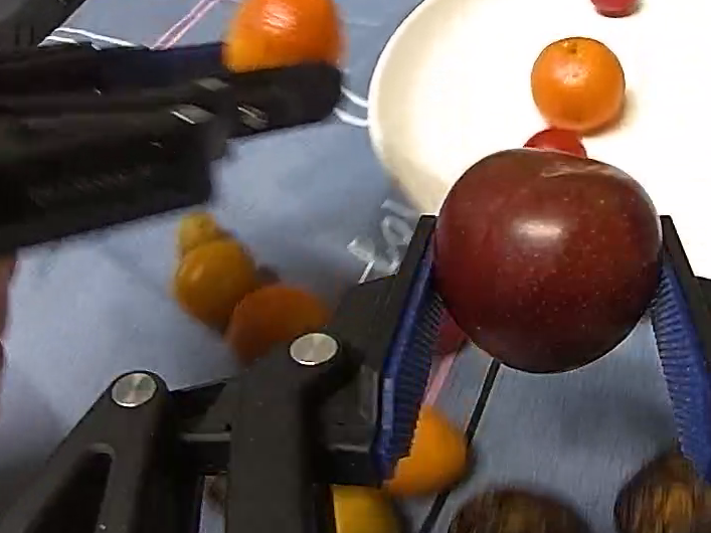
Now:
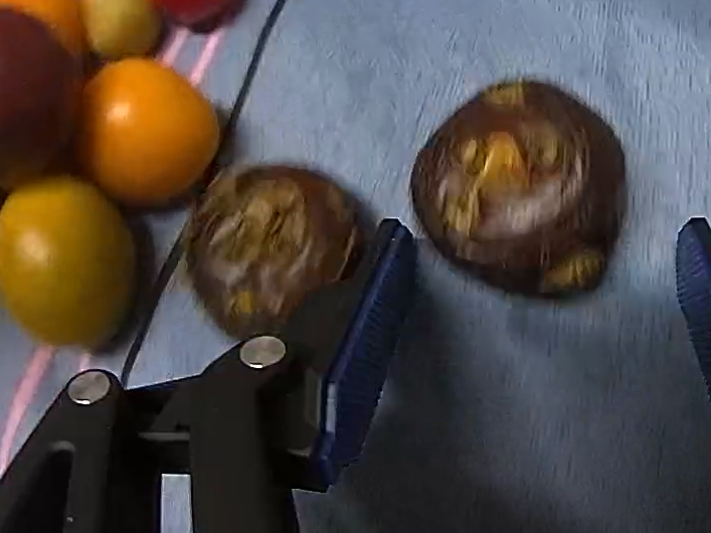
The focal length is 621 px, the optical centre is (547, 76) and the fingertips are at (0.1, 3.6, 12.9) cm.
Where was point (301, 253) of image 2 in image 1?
out of view
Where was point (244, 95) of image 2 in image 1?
[477, 420]
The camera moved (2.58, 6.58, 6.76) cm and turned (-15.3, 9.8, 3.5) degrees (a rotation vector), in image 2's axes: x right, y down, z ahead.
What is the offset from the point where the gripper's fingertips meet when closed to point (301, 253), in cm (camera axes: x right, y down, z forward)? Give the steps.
Match in image 1: out of view, so can't triangulate
Depth ~ 10.9 cm
Right of the camera ~ -4.7 cm
Down from the camera ~ 3.4 cm
Offset = (right, down, depth) - fingertips = (-4.7, 3.4, 10.9) - (0.1, 3.6, 12.9) = (-4.8, -0.2, -2.0) cm
Between the fingers? maybe
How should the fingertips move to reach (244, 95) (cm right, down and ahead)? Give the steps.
Match in image 1: (477, 420)
Lens distortion: too large to triangulate
Depth ~ 15.3 cm
Right of the camera ~ -8.2 cm
Down from the camera ~ 0.5 cm
Offset = (right, down, depth) - fingertips = (-8.2, 0.5, 15.3) - (0.1, 3.6, 12.9) = (-8.3, -3.1, 2.4) cm
Between the fingers? no
